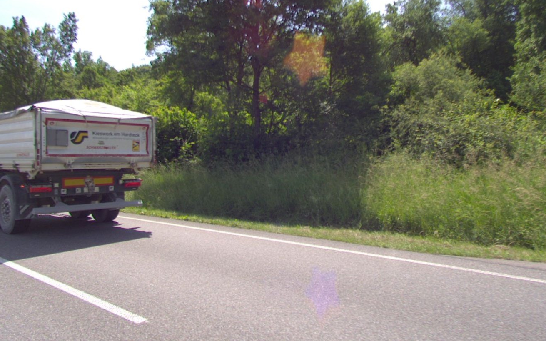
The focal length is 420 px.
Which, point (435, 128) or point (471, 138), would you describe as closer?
point (471, 138)

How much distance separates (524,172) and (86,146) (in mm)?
9743

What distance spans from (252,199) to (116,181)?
6.42 m

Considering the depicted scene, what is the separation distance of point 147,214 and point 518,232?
7840 mm

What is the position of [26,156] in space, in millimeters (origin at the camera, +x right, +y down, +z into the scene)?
(-4661, -254, 7772)

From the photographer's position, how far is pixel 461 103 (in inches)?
583

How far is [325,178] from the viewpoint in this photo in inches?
522

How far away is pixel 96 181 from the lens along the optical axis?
7014mm

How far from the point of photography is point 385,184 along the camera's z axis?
428 inches

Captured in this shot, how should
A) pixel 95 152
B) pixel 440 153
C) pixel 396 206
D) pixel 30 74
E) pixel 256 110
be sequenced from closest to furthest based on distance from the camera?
pixel 95 152 < pixel 396 206 < pixel 440 153 < pixel 256 110 < pixel 30 74

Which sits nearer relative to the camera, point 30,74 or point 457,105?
point 457,105

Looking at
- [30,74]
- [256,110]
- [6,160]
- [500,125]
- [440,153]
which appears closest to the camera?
[6,160]

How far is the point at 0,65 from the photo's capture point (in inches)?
1849

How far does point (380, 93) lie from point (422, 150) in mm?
4281

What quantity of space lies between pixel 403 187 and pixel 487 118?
3.87m

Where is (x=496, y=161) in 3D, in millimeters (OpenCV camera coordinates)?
(5808, -233, 10888)

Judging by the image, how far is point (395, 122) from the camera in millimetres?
15409

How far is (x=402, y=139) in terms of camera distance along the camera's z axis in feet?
48.7

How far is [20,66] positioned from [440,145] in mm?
51838

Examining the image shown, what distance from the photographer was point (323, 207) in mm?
11943

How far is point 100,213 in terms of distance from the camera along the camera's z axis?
8.51 m

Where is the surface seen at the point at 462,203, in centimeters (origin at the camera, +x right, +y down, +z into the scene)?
(443, 75, 985)

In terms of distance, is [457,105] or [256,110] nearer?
[457,105]
